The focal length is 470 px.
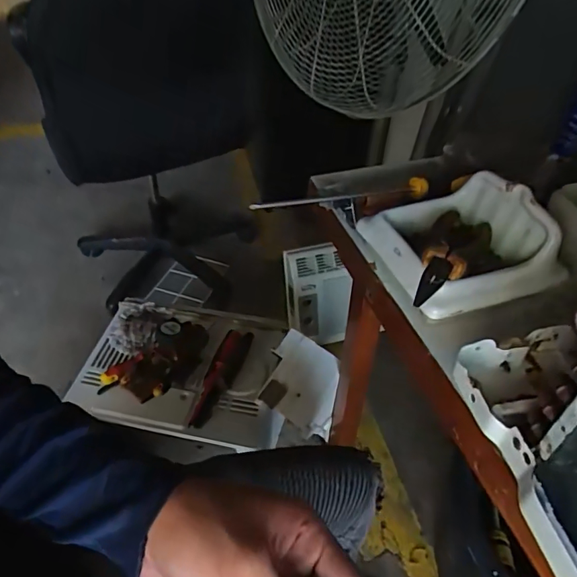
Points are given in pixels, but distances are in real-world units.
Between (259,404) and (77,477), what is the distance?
2.084 ft

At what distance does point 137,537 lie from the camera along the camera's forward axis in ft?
0.795

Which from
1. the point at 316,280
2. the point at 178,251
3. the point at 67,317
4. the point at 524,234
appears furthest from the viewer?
the point at 178,251

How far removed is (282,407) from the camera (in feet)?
2.936

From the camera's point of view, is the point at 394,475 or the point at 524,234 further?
the point at 394,475

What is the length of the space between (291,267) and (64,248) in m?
0.958

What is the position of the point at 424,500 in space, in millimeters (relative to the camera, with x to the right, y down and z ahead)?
(295, 464, 1015)

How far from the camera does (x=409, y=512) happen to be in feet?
3.392

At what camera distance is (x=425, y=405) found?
928 millimetres

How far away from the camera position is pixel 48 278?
1.560m

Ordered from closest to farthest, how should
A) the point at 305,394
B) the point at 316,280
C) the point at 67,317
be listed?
the point at 305,394, the point at 316,280, the point at 67,317

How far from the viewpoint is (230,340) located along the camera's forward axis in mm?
969

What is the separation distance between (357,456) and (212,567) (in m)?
0.426

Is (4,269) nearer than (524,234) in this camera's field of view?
No

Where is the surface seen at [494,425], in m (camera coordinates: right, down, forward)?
(0.143, 0.096, 0.330)

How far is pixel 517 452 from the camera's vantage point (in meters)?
0.310

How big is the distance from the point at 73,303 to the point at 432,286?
4.549 ft

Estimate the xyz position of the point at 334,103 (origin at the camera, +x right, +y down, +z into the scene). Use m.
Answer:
(0.093, -0.381, 0.995)

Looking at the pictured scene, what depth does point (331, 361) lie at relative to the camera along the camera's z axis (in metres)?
0.890

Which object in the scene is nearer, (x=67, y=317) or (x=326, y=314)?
(x=326, y=314)

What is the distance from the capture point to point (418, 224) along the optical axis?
51.5cm

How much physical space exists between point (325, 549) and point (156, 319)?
87.8 cm

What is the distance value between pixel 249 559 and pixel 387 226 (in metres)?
0.342
